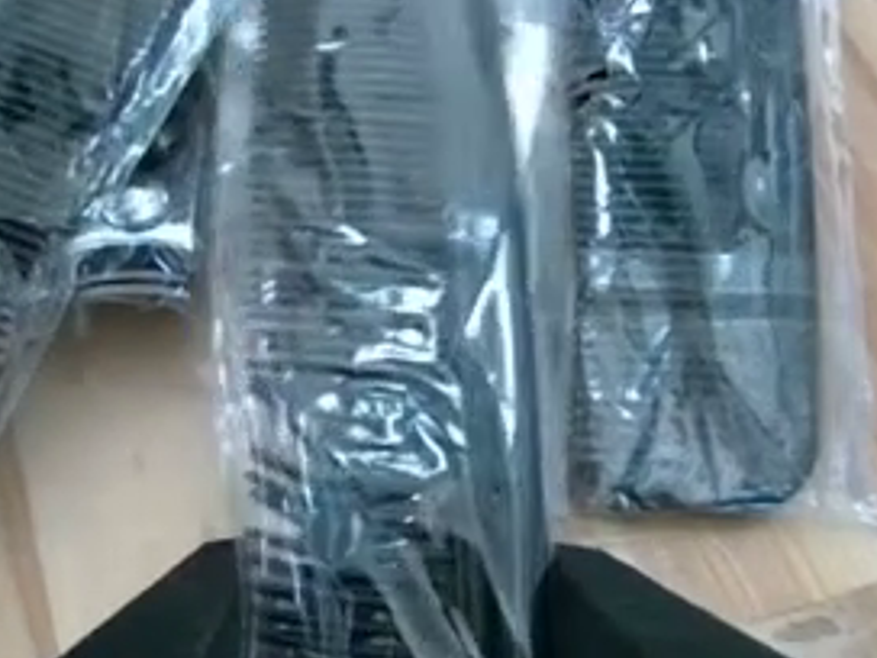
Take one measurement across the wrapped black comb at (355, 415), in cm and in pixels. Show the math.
True size ~ 3.0 cm
Opposite edges: (222, 418), (538, 411)
Size in pixels = sqrt((538 - 222)**2 + (418 - 411)**2) = 316 px
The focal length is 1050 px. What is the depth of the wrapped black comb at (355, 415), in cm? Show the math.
Depth = focal length * true size / size in pixels = 1050 * 3.0 / 316 = 10.0 cm
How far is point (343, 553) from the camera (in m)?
0.093
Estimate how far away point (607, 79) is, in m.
0.114
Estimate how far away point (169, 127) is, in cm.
11.3
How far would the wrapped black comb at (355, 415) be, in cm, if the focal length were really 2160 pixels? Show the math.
Depth = focal length * true size / size in pixels = 2160 * 3.0 / 316 = 20.5 cm
